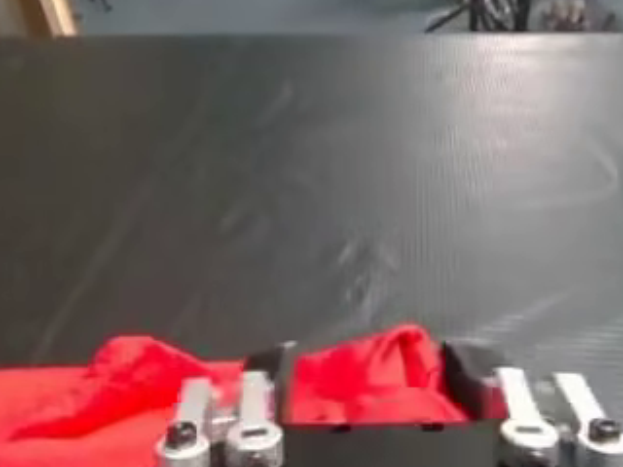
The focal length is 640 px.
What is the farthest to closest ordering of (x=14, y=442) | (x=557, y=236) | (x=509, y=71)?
(x=509, y=71), (x=557, y=236), (x=14, y=442)

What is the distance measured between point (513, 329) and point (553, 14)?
2567 mm

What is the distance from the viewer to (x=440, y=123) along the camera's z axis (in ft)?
1.19

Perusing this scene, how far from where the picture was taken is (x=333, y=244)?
28.8 centimetres

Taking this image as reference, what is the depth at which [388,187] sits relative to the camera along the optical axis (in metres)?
0.32

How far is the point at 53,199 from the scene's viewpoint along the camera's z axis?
335 millimetres

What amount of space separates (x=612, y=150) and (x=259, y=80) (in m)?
0.22

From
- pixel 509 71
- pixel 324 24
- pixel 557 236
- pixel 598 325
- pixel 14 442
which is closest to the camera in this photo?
pixel 14 442

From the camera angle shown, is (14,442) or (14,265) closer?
(14,442)

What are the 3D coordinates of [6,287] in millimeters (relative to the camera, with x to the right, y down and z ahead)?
(-132, 23, 284)

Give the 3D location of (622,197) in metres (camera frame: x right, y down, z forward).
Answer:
(0.147, -0.017, 0.294)

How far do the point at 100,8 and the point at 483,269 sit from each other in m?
3.33

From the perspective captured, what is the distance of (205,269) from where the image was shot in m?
0.28

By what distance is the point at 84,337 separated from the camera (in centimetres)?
25.6

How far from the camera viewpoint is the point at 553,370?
0.22m

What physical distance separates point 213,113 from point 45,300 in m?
0.16

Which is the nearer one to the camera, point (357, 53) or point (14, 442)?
point (14, 442)

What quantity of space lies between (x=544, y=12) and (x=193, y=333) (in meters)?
2.60

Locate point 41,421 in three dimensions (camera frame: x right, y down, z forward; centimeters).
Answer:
(-8.1, 5.6, 19.8)

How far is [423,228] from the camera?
29.1cm

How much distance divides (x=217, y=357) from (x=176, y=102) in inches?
8.63

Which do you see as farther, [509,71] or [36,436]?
[509,71]

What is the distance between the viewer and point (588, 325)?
0.776 feet
